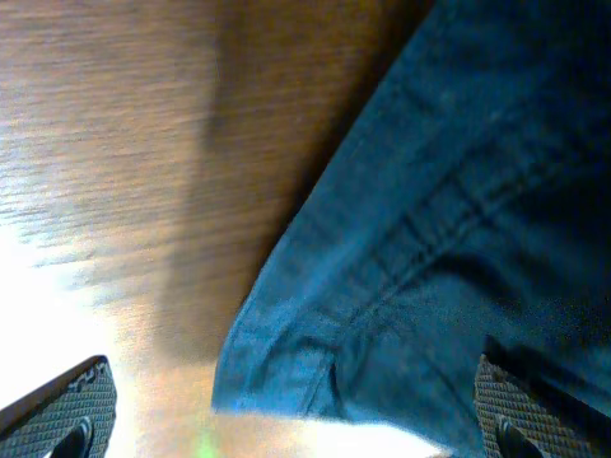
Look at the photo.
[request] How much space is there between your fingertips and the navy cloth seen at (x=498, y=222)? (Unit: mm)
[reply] It's 86 mm.
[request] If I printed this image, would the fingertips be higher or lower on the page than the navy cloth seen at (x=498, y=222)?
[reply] The fingertips are lower in the image.
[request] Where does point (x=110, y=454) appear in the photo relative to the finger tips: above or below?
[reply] Point (x=110, y=454) appears below the finger tips in the photo.
